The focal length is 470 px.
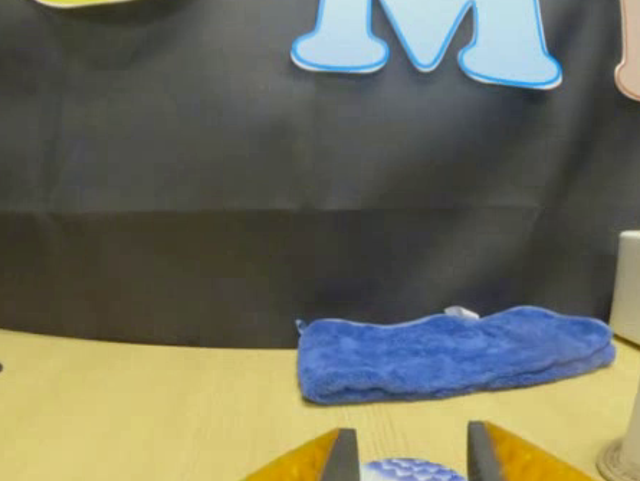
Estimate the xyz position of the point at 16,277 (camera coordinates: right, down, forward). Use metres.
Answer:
(-0.425, 0.057, 0.534)

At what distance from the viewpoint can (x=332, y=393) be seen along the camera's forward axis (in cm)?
41.0

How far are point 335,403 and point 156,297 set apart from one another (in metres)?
0.28

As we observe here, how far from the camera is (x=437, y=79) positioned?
1.860 feet

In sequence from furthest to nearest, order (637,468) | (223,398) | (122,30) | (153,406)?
(122,30) → (223,398) → (153,406) → (637,468)

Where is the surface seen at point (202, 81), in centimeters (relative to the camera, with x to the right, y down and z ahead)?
(-15.7, -22.5, 54.2)

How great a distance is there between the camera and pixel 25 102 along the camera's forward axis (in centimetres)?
50.1

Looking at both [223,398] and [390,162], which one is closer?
[223,398]

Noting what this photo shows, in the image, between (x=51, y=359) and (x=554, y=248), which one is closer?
(x=51, y=359)

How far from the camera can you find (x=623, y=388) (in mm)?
388

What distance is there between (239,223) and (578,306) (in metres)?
0.50

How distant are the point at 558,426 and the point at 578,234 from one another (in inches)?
14.75

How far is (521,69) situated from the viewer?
1.845ft

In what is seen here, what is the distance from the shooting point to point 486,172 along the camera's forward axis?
22.72 inches

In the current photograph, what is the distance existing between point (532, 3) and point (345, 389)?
25.82 inches

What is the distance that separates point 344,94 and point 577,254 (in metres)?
0.42

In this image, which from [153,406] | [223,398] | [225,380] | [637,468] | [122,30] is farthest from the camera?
[122,30]

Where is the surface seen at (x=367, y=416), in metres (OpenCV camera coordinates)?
(0.037, 0.181, 0.387)

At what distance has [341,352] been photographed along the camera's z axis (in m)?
0.48

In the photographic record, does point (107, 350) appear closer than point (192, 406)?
No

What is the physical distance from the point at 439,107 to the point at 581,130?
0.23 m

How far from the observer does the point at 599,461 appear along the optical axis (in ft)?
0.83

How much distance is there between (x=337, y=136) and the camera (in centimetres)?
56.4
